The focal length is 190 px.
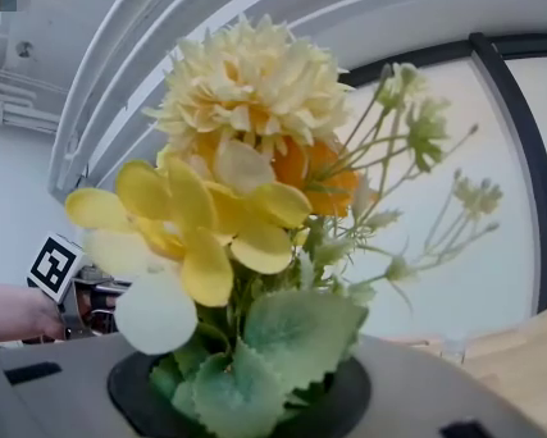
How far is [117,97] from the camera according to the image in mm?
786

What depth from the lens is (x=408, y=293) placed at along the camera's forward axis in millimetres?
749

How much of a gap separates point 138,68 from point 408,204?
55.78 inches

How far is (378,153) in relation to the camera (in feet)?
2.661

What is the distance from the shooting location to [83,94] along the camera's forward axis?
64.1 centimetres

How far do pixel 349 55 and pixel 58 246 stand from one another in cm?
111.6

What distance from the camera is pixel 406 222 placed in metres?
0.770

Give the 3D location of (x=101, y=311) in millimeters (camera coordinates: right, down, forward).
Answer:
(-203, 116, 165)

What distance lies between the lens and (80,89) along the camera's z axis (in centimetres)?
60.0

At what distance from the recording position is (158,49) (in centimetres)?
61.9

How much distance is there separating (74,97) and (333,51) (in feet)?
4.479

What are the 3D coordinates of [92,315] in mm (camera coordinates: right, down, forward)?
(-213, 121, 158)

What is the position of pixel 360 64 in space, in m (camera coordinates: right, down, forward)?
(0.442, -0.723, 0.762)

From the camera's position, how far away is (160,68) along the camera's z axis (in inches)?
29.74

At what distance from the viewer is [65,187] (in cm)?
150.9
